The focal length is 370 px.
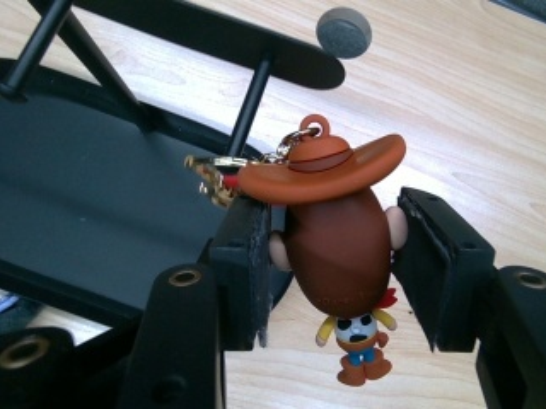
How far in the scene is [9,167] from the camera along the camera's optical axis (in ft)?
0.973

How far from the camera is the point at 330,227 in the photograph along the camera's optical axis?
0.091 m

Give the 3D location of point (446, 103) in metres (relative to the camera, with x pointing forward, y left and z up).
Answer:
(0.313, -0.152, 0.089)

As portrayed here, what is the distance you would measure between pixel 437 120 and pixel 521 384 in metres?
0.292

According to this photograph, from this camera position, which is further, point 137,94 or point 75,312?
point 137,94

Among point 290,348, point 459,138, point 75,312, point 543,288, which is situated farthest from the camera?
point 459,138

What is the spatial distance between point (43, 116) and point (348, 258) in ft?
0.983

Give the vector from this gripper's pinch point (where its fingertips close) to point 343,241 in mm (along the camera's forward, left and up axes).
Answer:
(-20, 1, -1)

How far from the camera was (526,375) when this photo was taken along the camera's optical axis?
53 mm

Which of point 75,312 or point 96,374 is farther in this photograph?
point 75,312

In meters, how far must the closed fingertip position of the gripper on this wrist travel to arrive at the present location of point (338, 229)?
0.021

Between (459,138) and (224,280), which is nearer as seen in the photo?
(224,280)

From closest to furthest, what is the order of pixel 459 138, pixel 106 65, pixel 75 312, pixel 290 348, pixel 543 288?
pixel 543 288 → pixel 106 65 → pixel 75 312 → pixel 290 348 → pixel 459 138

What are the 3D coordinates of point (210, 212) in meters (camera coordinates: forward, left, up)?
(0.295, 0.048, -0.006)

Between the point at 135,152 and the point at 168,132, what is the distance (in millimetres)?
30

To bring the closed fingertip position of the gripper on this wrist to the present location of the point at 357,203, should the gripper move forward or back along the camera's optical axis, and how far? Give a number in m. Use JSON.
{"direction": "back", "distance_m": 0.020}

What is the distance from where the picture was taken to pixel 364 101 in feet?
1.024

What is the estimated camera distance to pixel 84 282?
287 millimetres

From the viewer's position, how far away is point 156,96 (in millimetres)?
310

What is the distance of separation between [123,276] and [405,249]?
0.799 ft

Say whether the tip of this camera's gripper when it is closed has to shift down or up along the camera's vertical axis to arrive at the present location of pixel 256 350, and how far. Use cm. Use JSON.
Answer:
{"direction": "down", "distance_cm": 10.3}

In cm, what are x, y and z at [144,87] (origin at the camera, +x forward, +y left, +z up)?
(31.1, 10.4, 9.5)

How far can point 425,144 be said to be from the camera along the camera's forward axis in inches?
12.12

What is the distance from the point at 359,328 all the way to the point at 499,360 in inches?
1.69

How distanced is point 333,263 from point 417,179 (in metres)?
0.239

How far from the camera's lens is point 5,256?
0.289 meters

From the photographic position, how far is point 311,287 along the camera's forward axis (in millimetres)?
99
